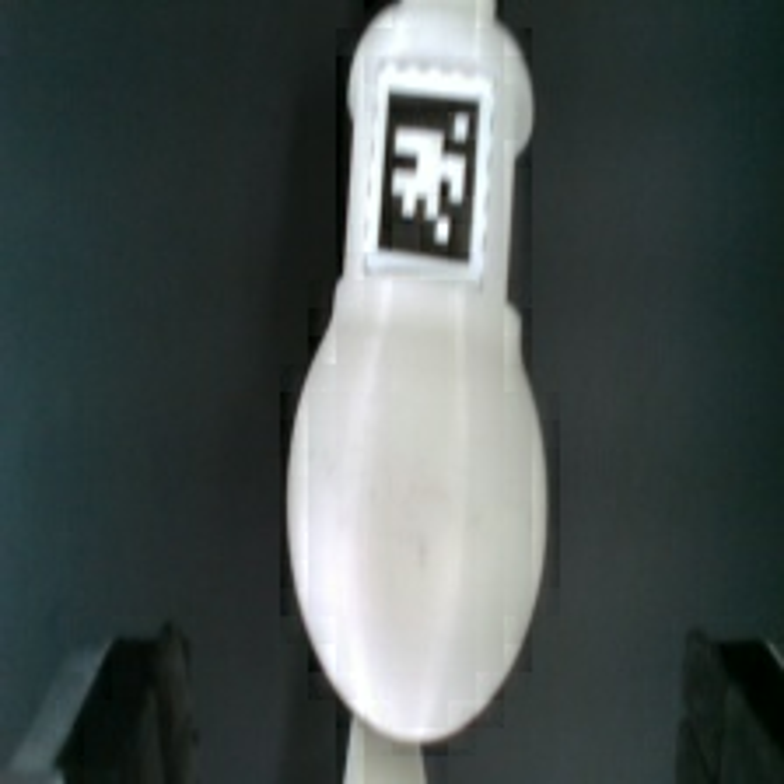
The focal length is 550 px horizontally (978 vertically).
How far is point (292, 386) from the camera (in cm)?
15.9
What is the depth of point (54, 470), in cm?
15.5
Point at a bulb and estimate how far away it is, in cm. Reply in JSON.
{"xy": [421, 474], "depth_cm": 10.6}
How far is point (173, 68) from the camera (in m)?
0.15
